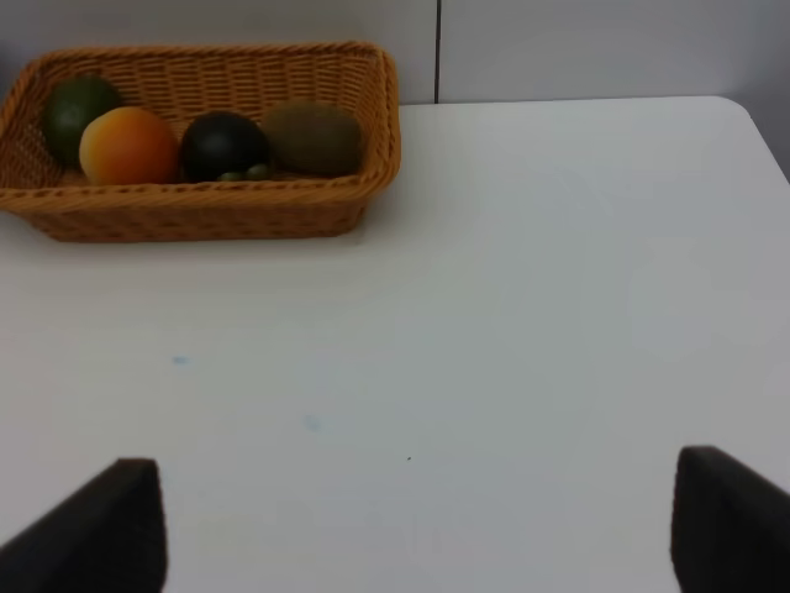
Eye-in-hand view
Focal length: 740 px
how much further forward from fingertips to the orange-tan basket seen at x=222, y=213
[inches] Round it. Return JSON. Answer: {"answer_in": 16}
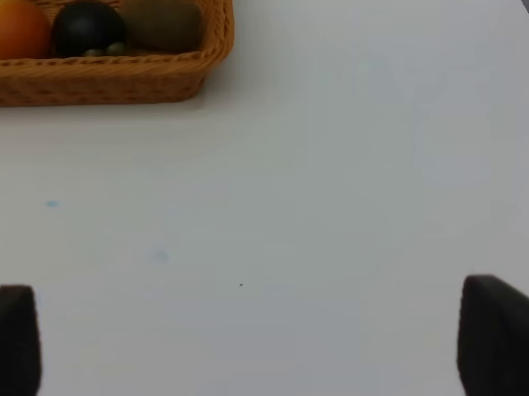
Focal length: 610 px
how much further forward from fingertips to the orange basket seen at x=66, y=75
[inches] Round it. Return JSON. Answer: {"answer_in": 15}
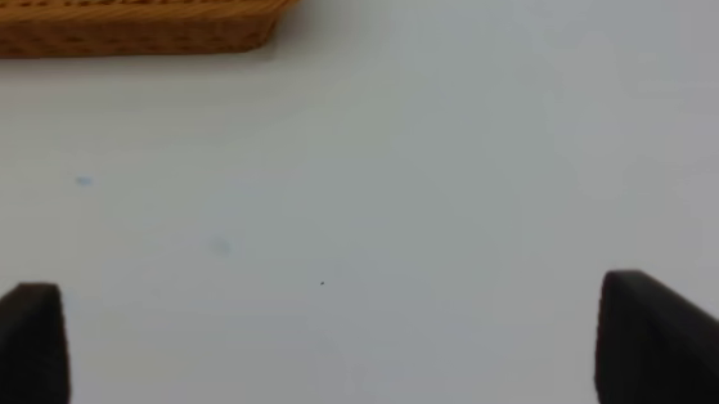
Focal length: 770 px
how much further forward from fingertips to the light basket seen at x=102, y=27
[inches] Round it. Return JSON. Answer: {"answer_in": 16}
